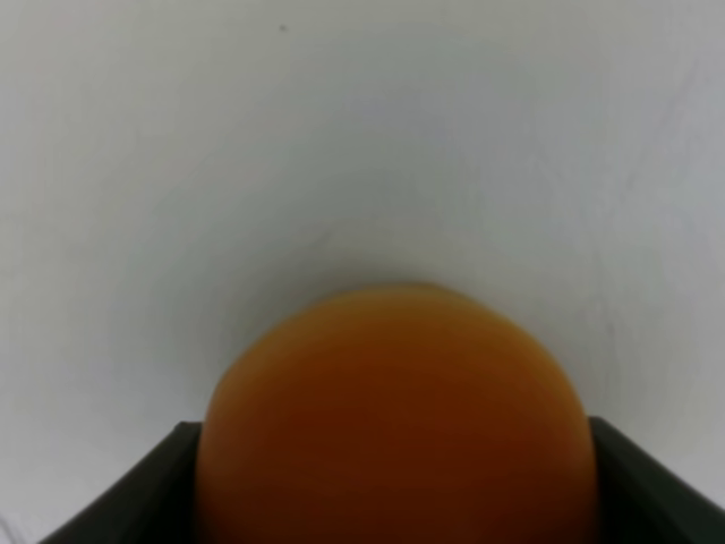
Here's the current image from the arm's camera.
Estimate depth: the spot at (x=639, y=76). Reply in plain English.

That's 12.4 cm.

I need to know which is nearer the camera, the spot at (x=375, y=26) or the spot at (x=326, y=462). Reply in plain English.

Pretty sure it's the spot at (x=326, y=462).

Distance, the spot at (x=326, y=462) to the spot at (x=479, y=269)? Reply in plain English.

Straight line: 5.5 cm.

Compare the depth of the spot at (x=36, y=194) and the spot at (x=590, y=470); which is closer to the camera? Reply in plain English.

The spot at (x=590, y=470) is closer to the camera.

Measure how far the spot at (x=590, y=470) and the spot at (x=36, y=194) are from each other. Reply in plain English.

About 10.8 cm, straight-line.

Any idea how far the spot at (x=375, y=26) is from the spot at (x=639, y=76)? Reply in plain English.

They're about 4.8 cm apart.

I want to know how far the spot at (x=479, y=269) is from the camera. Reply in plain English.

It's roughly 13.3 cm from the lens.

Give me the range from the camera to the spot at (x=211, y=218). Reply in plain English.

Around 13.2 cm.

